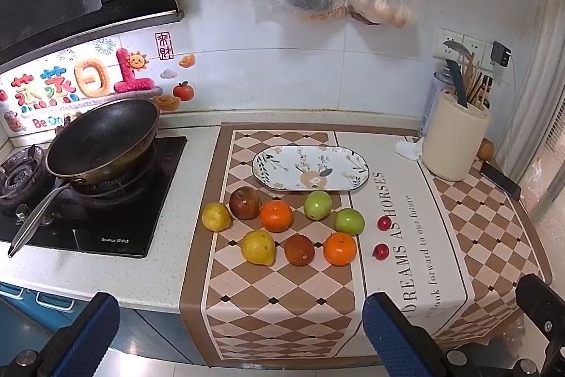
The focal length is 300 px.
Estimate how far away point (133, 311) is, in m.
0.544
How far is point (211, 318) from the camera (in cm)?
50.0
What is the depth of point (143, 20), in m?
0.550
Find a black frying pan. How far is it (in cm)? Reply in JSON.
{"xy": [98, 145], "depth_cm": 72.9}
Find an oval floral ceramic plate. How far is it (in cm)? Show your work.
Location: (290, 168)
Edge pixels: (252, 168), (368, 168)
Span in the image = 368 - 252 = 116 px
Real span: about 27.9 cm
Depth = focal length * real span / span in the image = 300 * 27.9 / 116 = 72.2 cm
